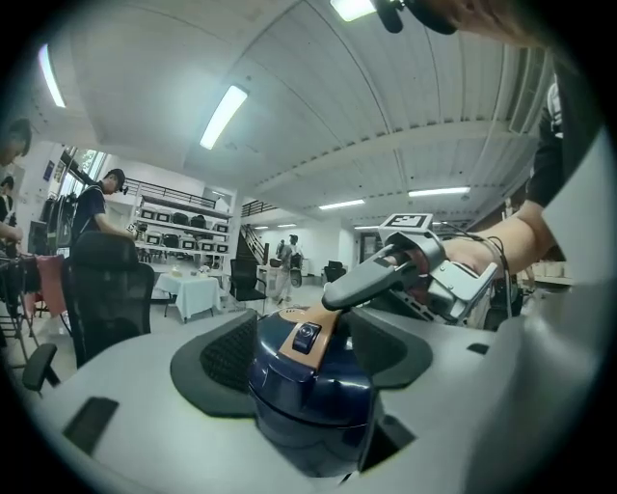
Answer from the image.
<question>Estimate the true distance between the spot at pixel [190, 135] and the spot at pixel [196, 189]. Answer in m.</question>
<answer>approx 6.72 m</answer>
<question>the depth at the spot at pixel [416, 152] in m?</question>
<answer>1.81 m from the camera.</answer>
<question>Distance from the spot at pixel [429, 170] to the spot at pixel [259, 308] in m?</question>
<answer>Estimated: 4.23 m.</answer>
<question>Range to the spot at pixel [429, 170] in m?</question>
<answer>The spot at pixel [429, 170] sits about 2.13 m away.</answer>
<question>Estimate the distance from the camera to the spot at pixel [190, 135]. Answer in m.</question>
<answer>It's 1.67 m away.</answer>
